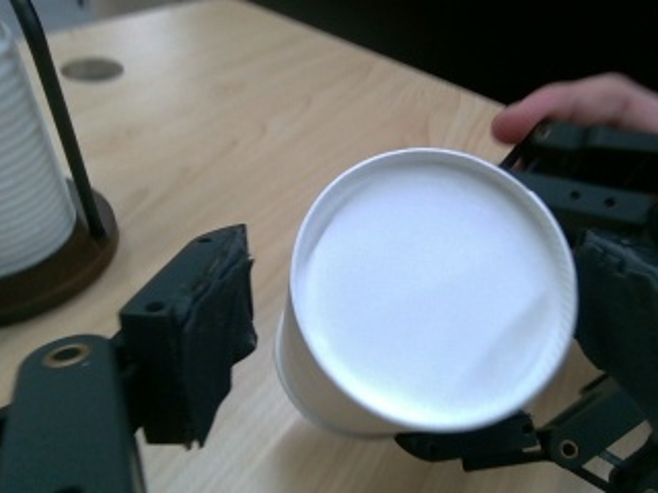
1. Camera-to-spot at pixel [235, 128] range?
0.370 meters
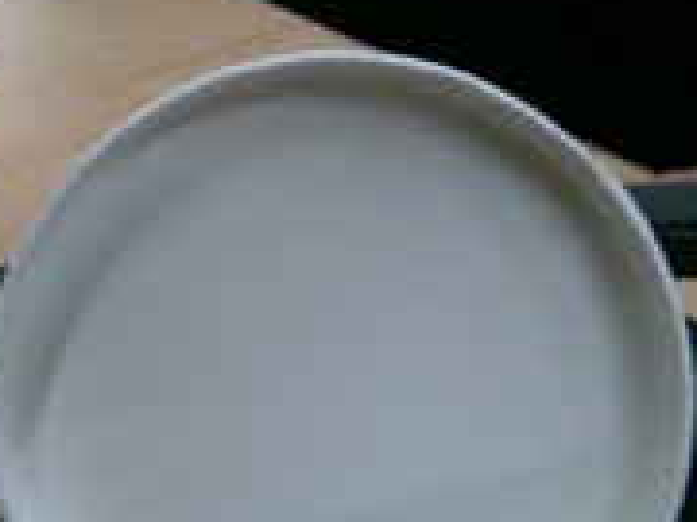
2. Camera-to-spot at pixel [578, 458] range?
0.083 meters
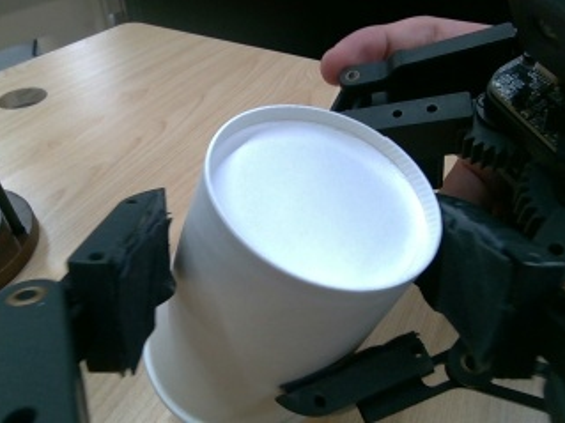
3. Camera-to-spot at pixel [252, 55] range?
0.489 meters
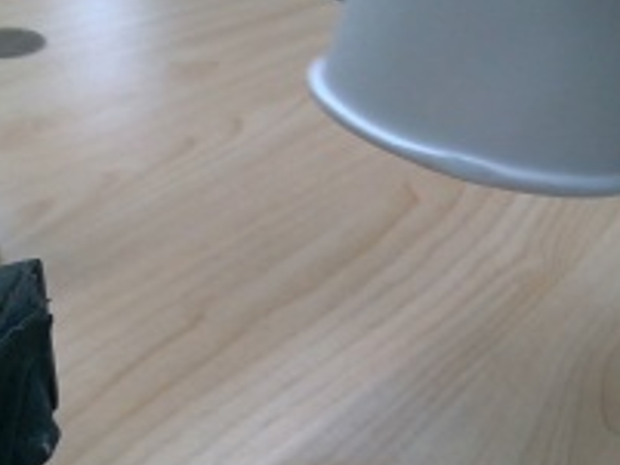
4. Camera-to-spot at pixel [482, 210] range?
0.315 meters
